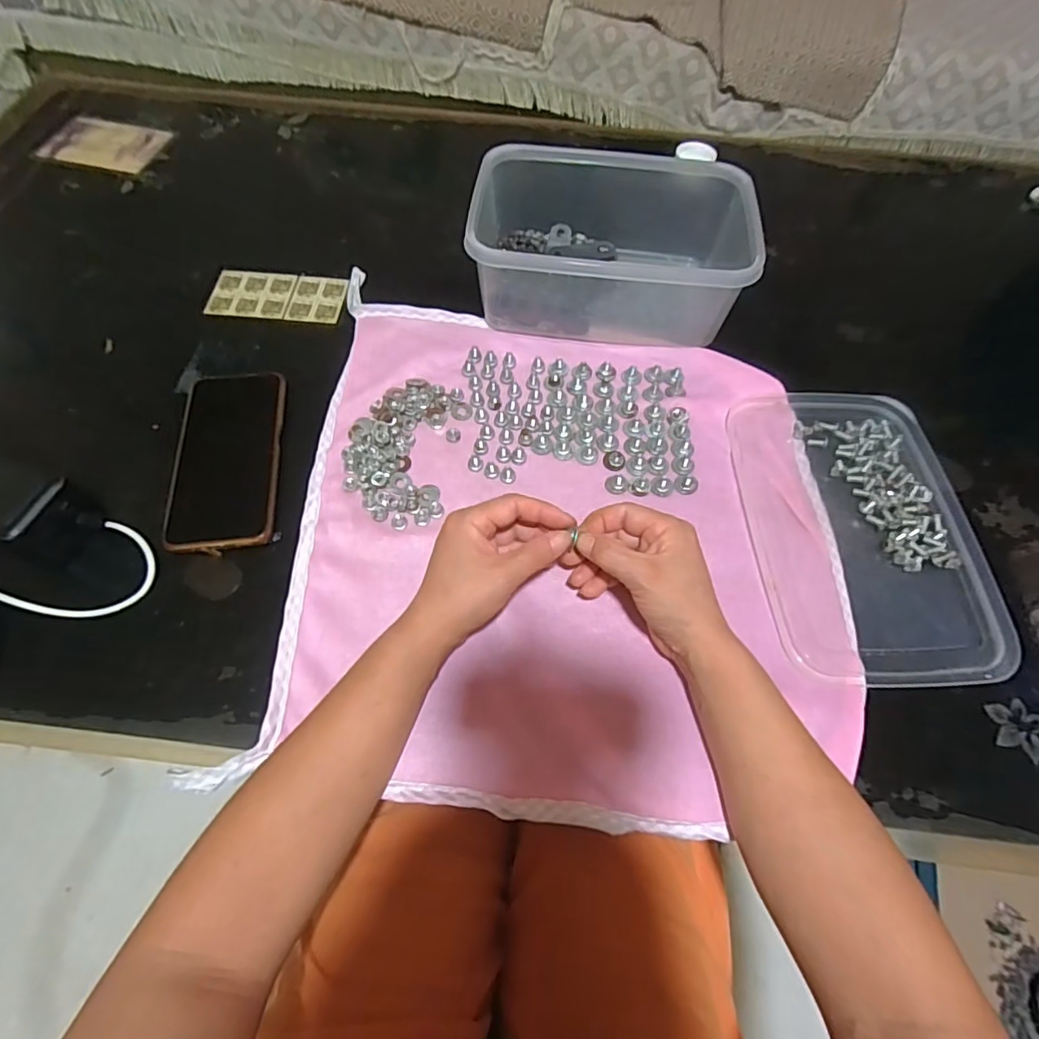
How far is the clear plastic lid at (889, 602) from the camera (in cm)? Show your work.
Endpoints: (867, 396), (950, 687)
True size ≈ 23.8 cm
Apparent size = √((950 - 867)² + (687 - 396)²) = 303 px
Focal length ≈ 560 px
Distance = focal length × true size / apparent size = 560 × 23.8 / 303 = 44.0 cm
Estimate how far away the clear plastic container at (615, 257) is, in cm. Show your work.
Endpoints: (464, 234), (766, 259)
True size ≈ 28.7 cm
Apparent size = √((766 - 464)² + (259 - 234)²) = 303 px
Distance = focal length × true size / apparent size = 560 × 28.7 / 303 = 53.0 cm
